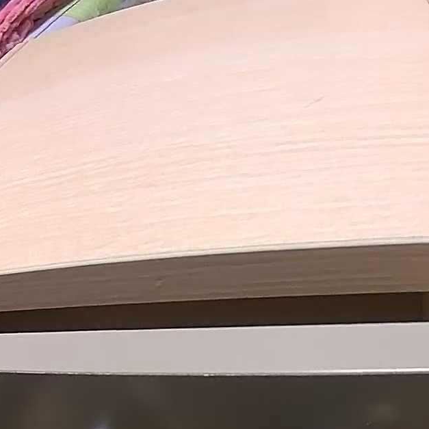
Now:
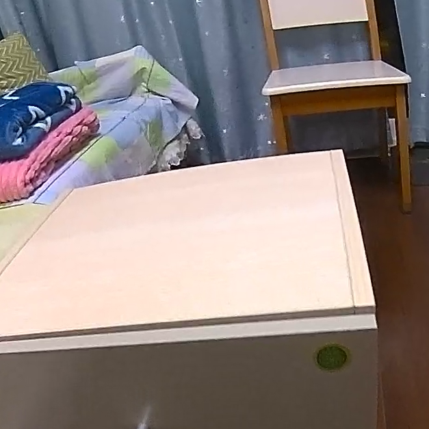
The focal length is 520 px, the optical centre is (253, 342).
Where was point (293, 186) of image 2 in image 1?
[360, 2]
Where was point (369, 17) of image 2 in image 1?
out of view
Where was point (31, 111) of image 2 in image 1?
out of view
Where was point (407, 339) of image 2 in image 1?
out of view
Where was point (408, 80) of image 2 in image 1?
out of view
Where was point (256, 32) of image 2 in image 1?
out of view
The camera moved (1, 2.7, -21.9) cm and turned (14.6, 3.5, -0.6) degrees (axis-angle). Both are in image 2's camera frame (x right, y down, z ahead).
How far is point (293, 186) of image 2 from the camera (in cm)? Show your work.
Match in image 1: (360, 2)
Lens distortion: too large to triangulate
Depth ≈ 55.8 cm
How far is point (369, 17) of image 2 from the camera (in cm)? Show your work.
Match in image 1: out of view, so can't triangulate
Depth ≈ 126.0 cm
